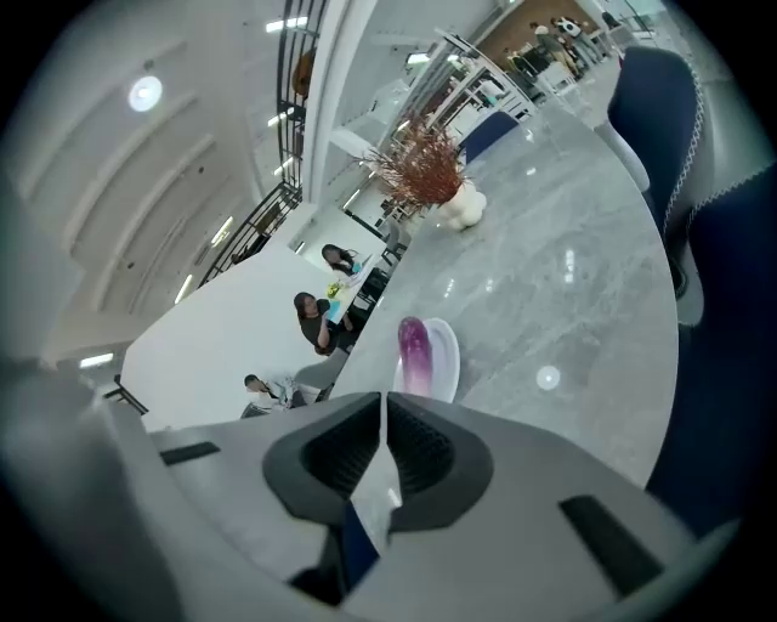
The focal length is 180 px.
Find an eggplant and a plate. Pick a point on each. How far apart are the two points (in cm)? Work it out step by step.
Eggplant: pixel (414, 355), depth ≈ 26.2 cm
Plate: pixel (442, 355), depth ≈ 27.4 cm
Gap in the image plane ≈ 4.6 cm
Depth gap = 27.4 − 26.2 = 1.2 cm
Total distance = √(gap in the image plane² + depth gap²) = √(4.6² + 1.2²) = 4.8 cm
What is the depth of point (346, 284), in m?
1.845
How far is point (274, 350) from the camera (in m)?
2.740
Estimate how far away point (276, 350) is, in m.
2.747
